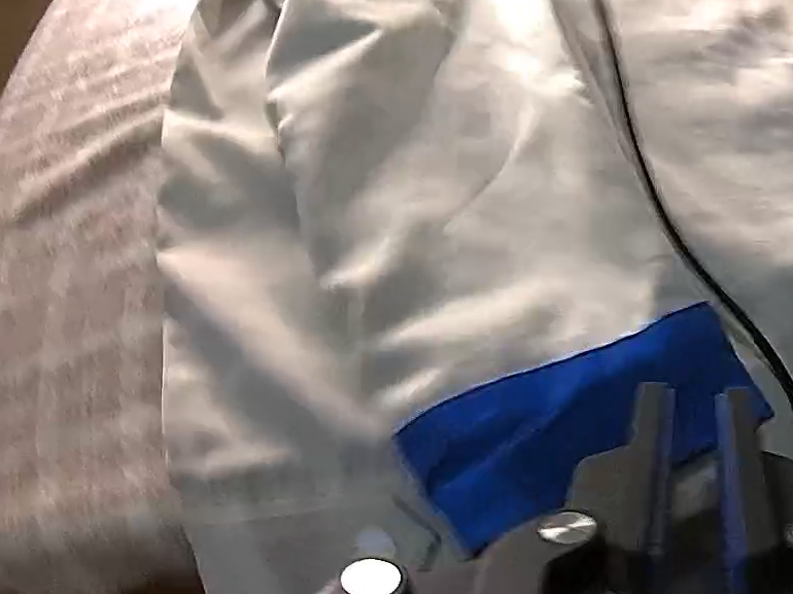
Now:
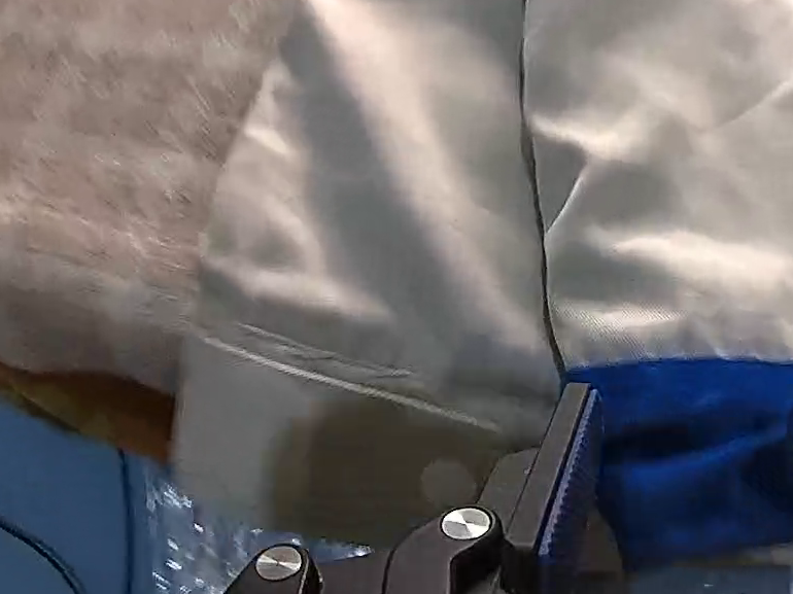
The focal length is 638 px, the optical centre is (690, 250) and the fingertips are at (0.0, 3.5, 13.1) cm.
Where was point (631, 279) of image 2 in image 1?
[406, 360]
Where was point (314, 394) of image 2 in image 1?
[269, 528]
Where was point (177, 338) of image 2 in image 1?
[180, 527]
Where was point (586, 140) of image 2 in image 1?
[354, 275]
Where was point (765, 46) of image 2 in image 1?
[497, 116]
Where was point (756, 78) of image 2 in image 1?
[496, 147]
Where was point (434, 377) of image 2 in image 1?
[334, 478]
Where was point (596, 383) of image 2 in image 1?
[400, 442]
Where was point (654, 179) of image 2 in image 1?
[415, 276]
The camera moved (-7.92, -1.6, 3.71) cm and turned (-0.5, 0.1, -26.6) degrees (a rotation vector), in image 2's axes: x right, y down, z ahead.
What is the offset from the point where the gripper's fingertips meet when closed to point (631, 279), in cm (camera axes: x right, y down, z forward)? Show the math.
Same point in image 1: (406, 360)
Lens distortion: too large to triangulate
Estimated depth ≈ 16.7 cm
Right of the camera = (x − centre x) × depth / focal length = (631 − 690) × 16.7 / 638 = -1.5 cm
Down from the camera = (y − centre y) × depth / focal length = (279 − 250) × 16.7 / 638 = 0.8 cm
Offset = (right, down, depth) − fingertips = (-1.5, 0.8, 16.7) − (0.0, 3.5, 13.1) = (-1.5, -2.7, 3.6) cm
Between the fingers? no
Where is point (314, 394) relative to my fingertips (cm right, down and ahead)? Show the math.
Same point in image 1: (269, 528)
Lens distortion: too large to triangulate
Estimated depth ≈ 12.4 cm
Right of the camera ≈ -8.5 cm
Down from the camera ≈ 3.3 cm
Offset = (right, down, depth) − fingertips = (-8.5, 3.3, 12.4) − (0.0, 3.5, 13.1) = (-8.5, -0.2, -0.7) cm
Between the fingers? no
